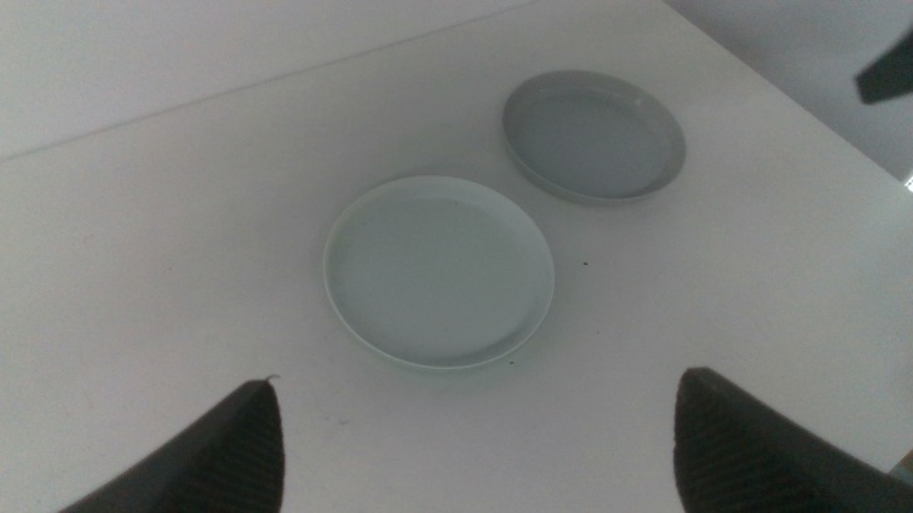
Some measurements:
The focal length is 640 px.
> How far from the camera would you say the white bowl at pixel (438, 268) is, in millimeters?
I'd estimate 537 millimeters.
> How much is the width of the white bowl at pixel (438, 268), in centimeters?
Something like 18.8 centimeters.
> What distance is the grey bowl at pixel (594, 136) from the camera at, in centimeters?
It's about 65.8 centimeters away.
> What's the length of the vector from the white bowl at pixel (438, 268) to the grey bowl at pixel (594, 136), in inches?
Close to 9.3 inches.
